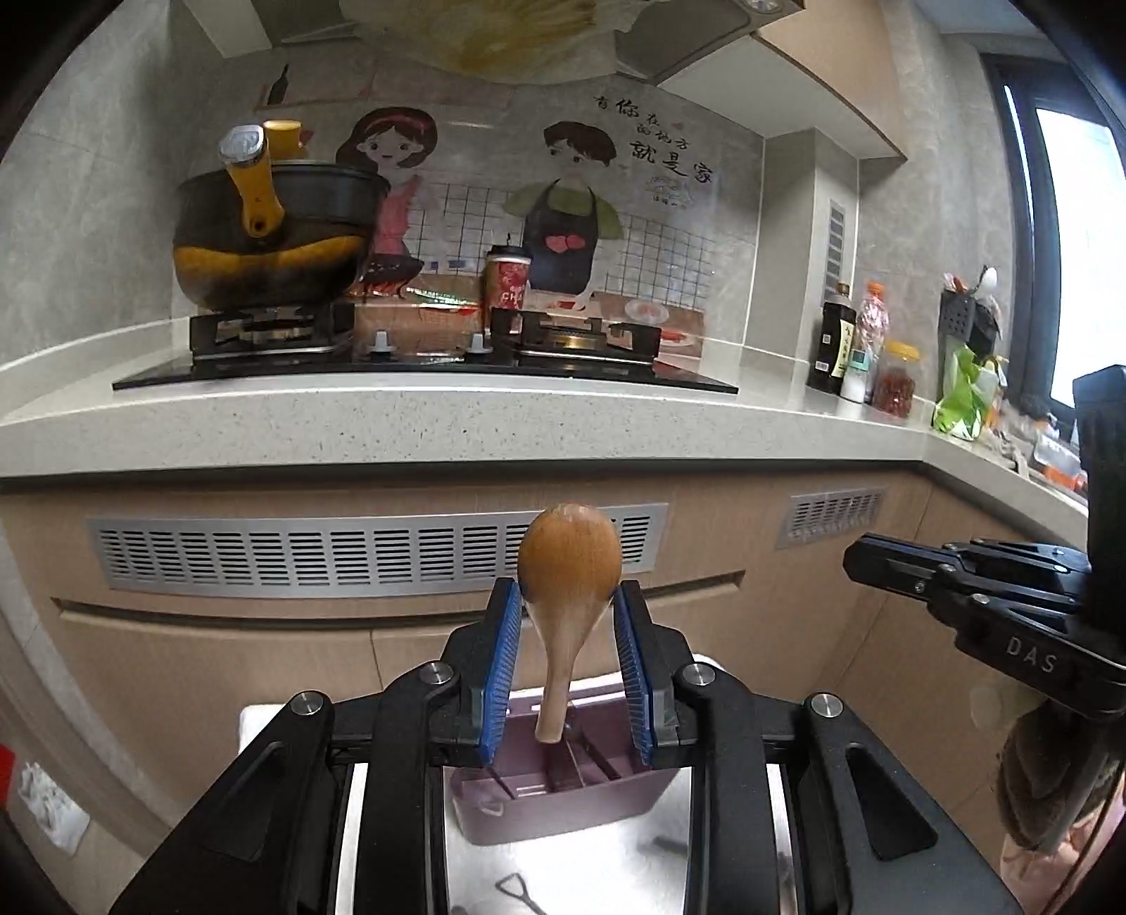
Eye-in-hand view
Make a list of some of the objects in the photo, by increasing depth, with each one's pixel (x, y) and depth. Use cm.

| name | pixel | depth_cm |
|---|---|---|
| purple plastic bin | [570, 809] | 25.7 |
| black gas stove | [295, 340] | 44.0 |
| red paper cup | [507, 270] | 71.9 |
| jar with orange lid | [899, 364] | 72.7 |
| clear plastic bottle | [873, 319] | 75.4 |
| dark sauce bottle | [828, 367] | 82.3 |

